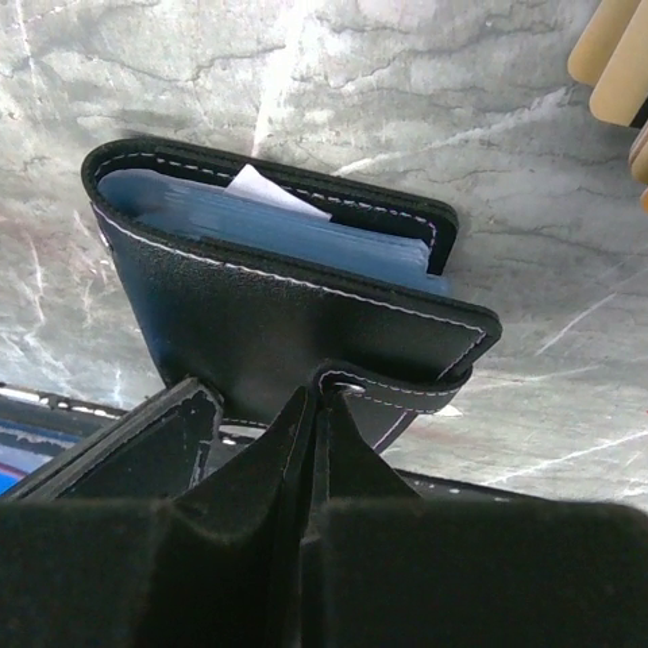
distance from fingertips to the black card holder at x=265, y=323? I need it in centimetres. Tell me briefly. I'd put it at 3.0 cm.
